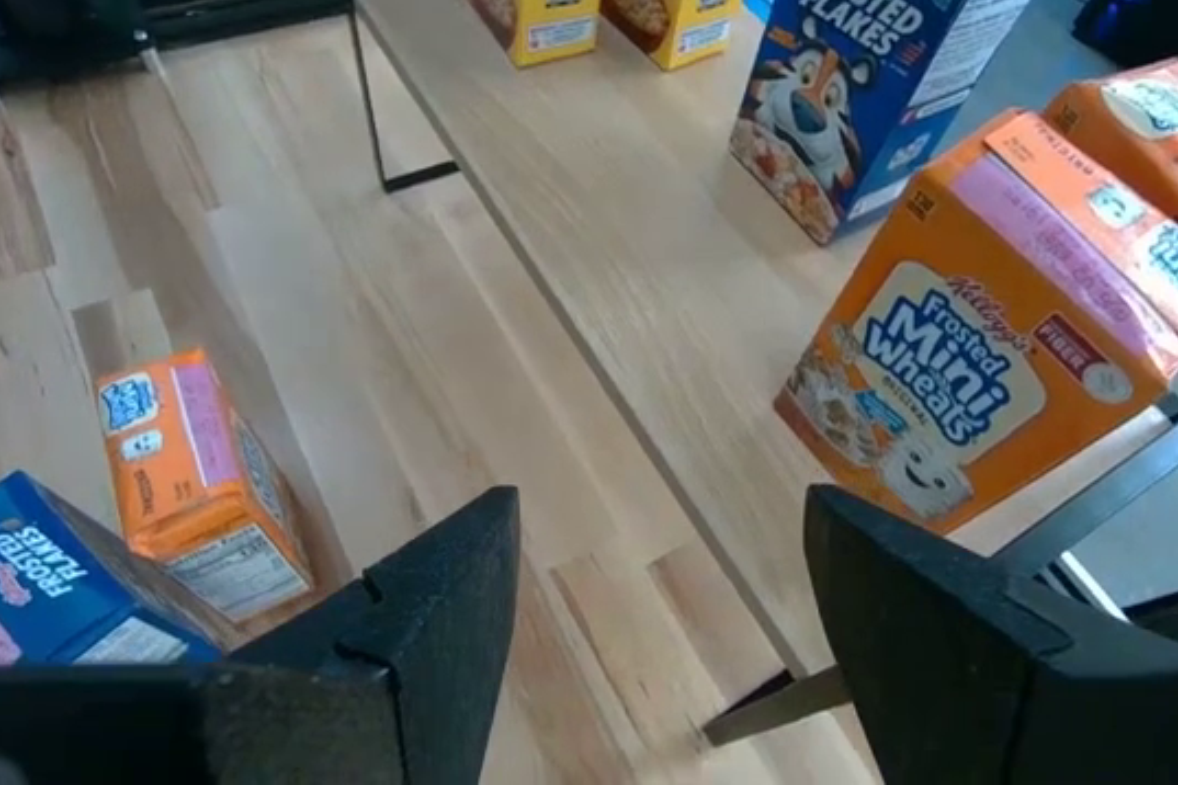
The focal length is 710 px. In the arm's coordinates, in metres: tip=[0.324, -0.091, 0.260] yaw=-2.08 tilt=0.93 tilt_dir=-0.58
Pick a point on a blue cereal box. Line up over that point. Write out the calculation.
Blue cereal box: pixel (869, 60)
Where the gripper would land: (571, 735)
Gap right in the image ≈ 0.086 m
Gap up in the image ≈ 0.190 m
Image right, in the arm's axes = (cos(yaw), sin(yaw)) = (cos(-2.08), sin(-2.08)) = (-0.487, -0.873)
Image up, in the arm's axes = (-sin(yaw), cos(yaw)) = (0.873, -0.487)
Move = gap right × image right + gap up × image up = 0.086 × (-0.487, -0.873) + 0.190 × (0.873, -0.487) = (0.124, -0.168) m
Goal = tip + move = (0.324, -0.091) + (0.124, -0.168) = (0.448, -0.259) m
Distance to move = √(0.124² + (-0.168)²) = 0.209 m
Lined up already (within 0.02 m)? 0.209 ≥ 0.02, so no
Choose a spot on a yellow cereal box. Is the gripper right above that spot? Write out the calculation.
Yellow cereal box: pixel (542, 27)
Where the gripper would land: (571, 735)
Gap right in the image ≈ -0.032 m
Gap up in the image ≈ 0.285 m
Image right, in the arm's axes = (cos(yaw), sin(yaw)) = (cos(-2.08), sin(-2.08)) = (-0.487, -0.873)
Image up, in the arm's axes = (-sin(yaw), cos(yaw)) = (0.873, -0.487)
Move = gap right × image right + gap up × image up = -0.032 × (-0.487, -0.873) + 0.285 × (0.873, -0.487) = (0.264, -0.111) m
Goal = tip + move = (0.324, -0.091) + (0.264, -0.111) = (0.588, -0.202) m
Distance to move = √(0.264² + (-0.111)²) = 0.286 m
Lined up (within 0.02 m)? 0.286 ≥ 0.02, so no
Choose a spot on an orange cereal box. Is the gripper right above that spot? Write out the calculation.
Orange cereal box: pixel (1152, 119)
Where the gripper would land: (571, 735)
Gap right in the image ≈ 0.128 m
Gap up in the image ≈ 0.111 m
Image right, in the arm's axes = (cos(yaw), sin(yaw)) = (cos(-2.08), sin(-2.08)) = (-0.487, -0.873)
Image up, in the arm's axes = (-sin(yaw), cos(yaw)) = (0.873, -0.487)
Move = gap right × image right + gap up × image up = 0.128 × (-0.487, -0.873) + 0.111 × (0.873, -0.487) = (0.035, -0.166) m
Goal = tip + move = (0.324, -0.091) + (0.035, -0.166) = (0.359, -0.257) m
Distance to move = √(0.035² + (-0.166)²) = 0.170 m
Lined up (within 0.02 m)? 0.170 ≥ 0.02, so no
